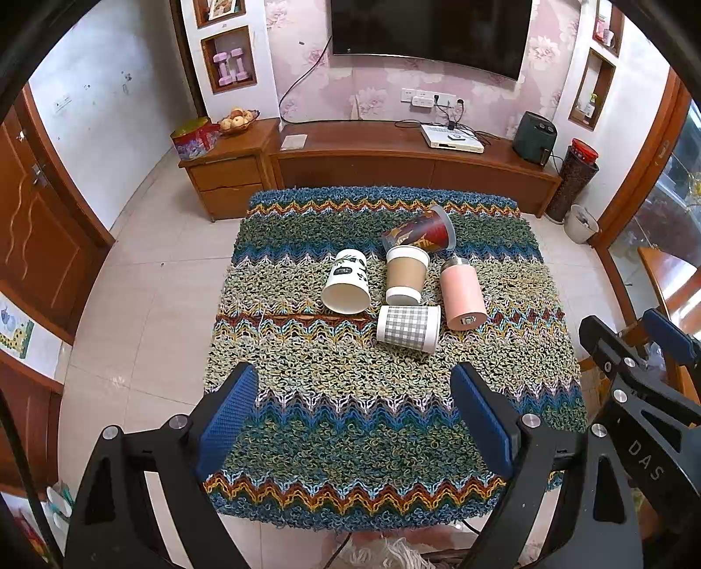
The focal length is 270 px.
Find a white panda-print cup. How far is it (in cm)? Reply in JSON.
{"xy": [346, 282], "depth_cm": 37.1}
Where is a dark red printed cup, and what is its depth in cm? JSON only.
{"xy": [420, 231], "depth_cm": 43.3}
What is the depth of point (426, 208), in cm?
55.9
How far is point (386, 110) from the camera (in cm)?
135.0
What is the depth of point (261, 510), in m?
0.273
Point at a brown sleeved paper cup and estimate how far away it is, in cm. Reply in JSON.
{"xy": [406, 274], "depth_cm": 39.5}
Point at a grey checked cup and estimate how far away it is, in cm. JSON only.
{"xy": [408, 328], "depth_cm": 35.5}
